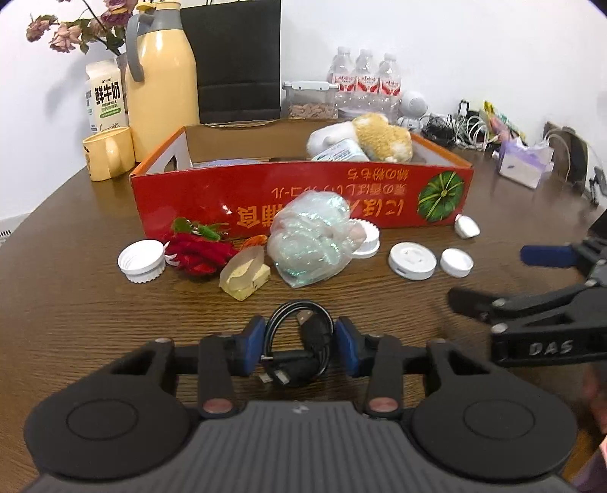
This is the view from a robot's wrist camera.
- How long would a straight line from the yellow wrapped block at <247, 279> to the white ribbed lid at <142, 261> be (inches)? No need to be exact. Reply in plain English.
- Taking depth into account, the yellow wrapped block at <247, 279> and the white ribbed lid at <142, 261> are 3 inches apart.
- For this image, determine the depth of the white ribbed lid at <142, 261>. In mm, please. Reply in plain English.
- Looking through the camera, the white ribbed lid at <142, 261> is about 194 millimetres away.
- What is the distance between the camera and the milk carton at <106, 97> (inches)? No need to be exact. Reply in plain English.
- The range from the camera to the milk carton at <106, 97> is 16 inches.
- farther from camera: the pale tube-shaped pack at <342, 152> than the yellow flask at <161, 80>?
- no
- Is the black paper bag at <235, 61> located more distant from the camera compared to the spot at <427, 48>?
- no
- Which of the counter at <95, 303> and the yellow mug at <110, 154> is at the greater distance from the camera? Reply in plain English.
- Depth comparison of the counter at <95, 303> and the yellow mug at <110, 154>: the farther is the yellow mug.
